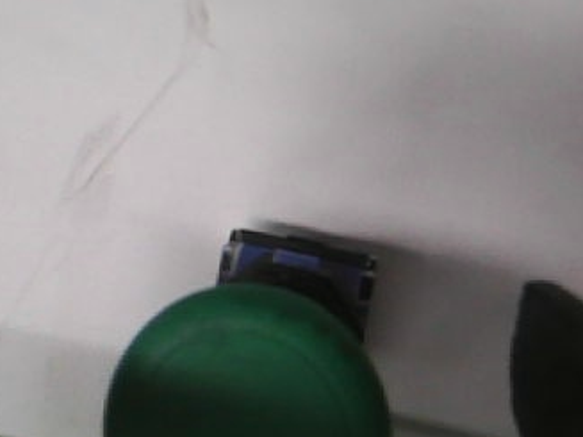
What's the depth of the green button @ 248,420 in this frame? Roughly is fine.
=> 12 cm
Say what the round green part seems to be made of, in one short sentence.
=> It seems to be made of smooth plastic.
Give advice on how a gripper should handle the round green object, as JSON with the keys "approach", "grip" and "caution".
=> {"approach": "line up with the centre of the round green top", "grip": "close gently on opposite sides of the rim", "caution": "avoid knocking the dark blue and black part beneath it"}
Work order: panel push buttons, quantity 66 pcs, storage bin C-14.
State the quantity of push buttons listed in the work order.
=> 66 pcs
How much more distant from the viewpoint is point 485,289 than point 180,393? Roughly is fine.
=> 7 cm
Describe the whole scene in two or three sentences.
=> A round green piece, which looks like a push button, sits in front of a dark blue and black base on a pale surface. The surface has faint scuff marks at the upper left and soft shadows across it. A dark shape, probably a gripper finger, enters from the right edge.
Who is nearer to the camera, point 270,375 or point 528,213?
=> point 270,375
